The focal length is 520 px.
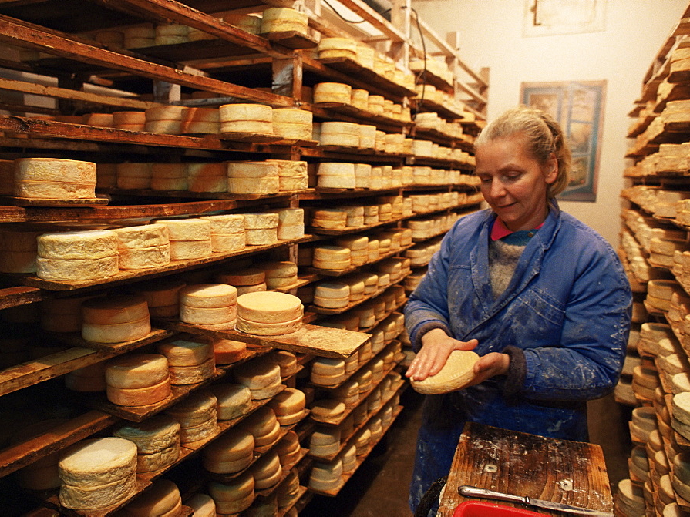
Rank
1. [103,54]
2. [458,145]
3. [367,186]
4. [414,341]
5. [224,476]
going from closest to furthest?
1. [103,54]
2. [414,341]
3. [224,476]
4. [367,186]
5. [458,145]

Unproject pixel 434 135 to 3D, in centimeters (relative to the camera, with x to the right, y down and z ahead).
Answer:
(101, -139, 593)

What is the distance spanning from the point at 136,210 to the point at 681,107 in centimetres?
443

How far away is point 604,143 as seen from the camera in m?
8.26

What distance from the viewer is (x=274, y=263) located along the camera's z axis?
10.1 feet

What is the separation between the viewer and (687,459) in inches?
115

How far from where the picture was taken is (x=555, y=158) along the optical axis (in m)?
2.07

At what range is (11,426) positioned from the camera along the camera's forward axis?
2073 mm

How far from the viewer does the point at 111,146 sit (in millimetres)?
2895

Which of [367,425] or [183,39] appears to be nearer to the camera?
[183,39]

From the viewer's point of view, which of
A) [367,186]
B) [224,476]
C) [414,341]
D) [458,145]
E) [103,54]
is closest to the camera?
[103,54]

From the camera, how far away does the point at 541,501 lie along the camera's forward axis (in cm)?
145

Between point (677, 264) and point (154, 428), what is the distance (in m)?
3.53

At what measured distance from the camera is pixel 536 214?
2.11 m

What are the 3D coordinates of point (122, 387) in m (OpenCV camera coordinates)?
(-0.89, 0.52, 2.11)

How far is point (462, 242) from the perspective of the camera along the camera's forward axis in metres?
2.31

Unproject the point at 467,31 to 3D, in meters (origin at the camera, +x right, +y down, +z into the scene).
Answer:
(2.04, -3.78, 8.74)

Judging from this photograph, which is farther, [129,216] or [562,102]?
[562,102]

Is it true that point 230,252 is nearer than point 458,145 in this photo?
Yes

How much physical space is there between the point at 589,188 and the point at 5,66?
25.9ft

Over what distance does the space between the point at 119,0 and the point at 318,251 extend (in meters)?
1.96

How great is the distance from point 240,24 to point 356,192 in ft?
5.04

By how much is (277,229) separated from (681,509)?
2.72 metres
